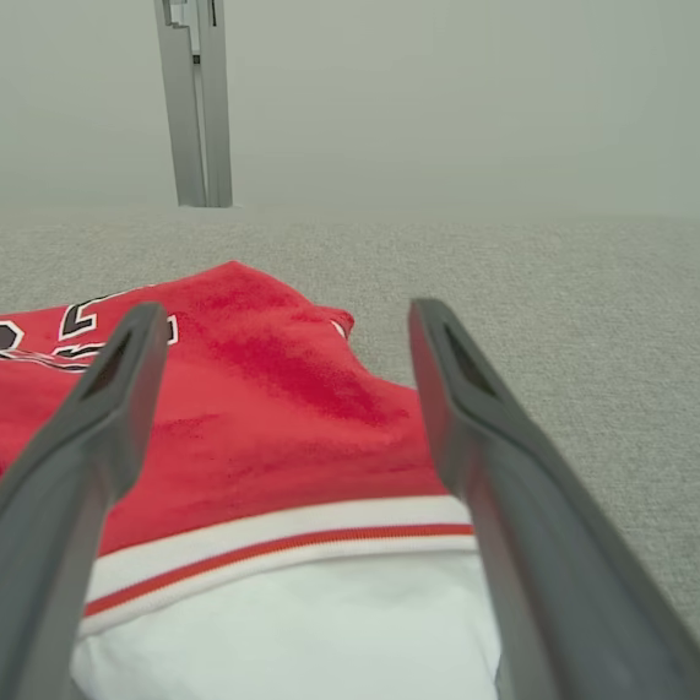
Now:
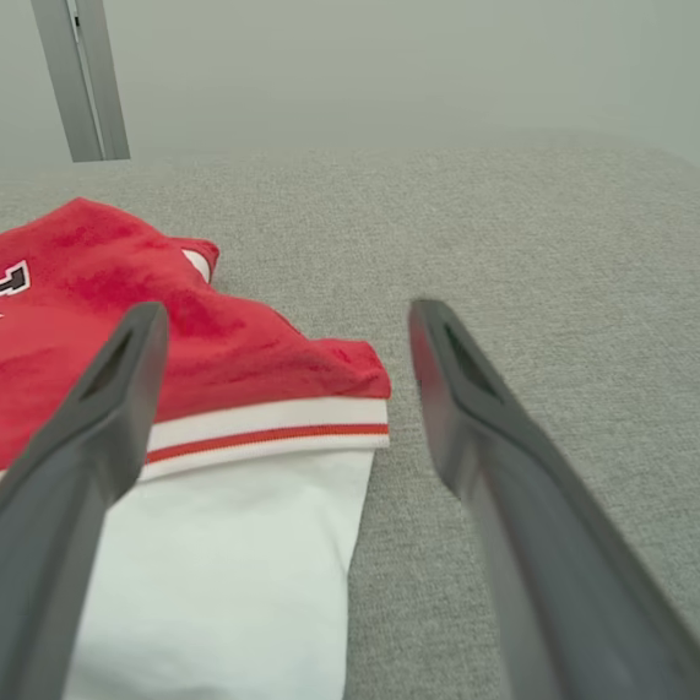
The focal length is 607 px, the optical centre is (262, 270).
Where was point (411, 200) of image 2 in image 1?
[536, 281]
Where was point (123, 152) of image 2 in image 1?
[226, 201]
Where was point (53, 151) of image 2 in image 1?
[163, 200]
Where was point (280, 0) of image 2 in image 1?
[395, 62]
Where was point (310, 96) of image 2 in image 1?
[415, 155]
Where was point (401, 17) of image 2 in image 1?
[516, 85]
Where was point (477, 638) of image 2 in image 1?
out of view
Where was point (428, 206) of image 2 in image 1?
[555, 290]
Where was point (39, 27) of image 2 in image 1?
[162, 72]
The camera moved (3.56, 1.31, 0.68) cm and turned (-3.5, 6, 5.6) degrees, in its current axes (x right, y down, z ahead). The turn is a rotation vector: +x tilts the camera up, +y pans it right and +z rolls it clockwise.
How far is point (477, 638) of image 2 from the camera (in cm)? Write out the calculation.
Match in image 1: out of view, so can't triangulate
Estimated depth ~ 17.7 cm
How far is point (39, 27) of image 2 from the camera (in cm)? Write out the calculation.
Match in image 1: (162, 72)
Lens distortion: small
Without the rotation = (162, 72) rotated by (3.5, -6, -5.6) degrees = (71, 39)
Parallax in x = 71 - 39 = 32 px
Pixels from centre = 71 - 262 = -191 px
Depth = (focal length * move right - pixels from centre * move ahead) / parallax = (607 * 3.56 - (-191) * 0.68) / 32 = (2160.92 - (-129.88)) / 32 = 2290.8 / 32 = 71.6 cm
